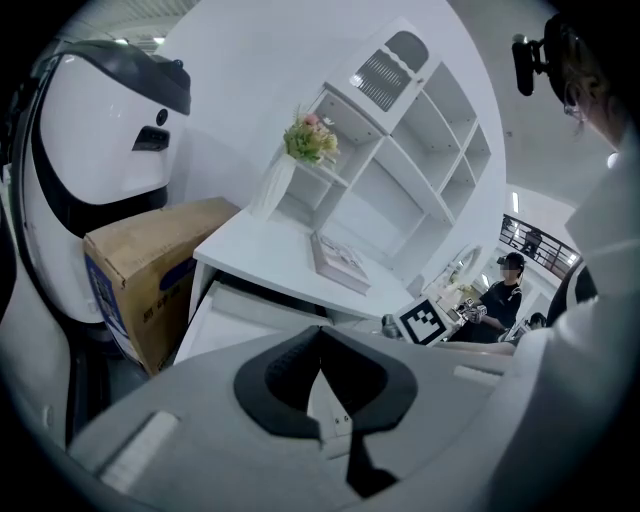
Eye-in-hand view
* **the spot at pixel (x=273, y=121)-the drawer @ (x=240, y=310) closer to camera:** the drawer @ (x=240, y=310)
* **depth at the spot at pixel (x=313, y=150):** 37.6 centimeters
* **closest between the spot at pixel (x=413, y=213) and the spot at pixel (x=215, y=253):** the spot at pixel (x=215, y=253)
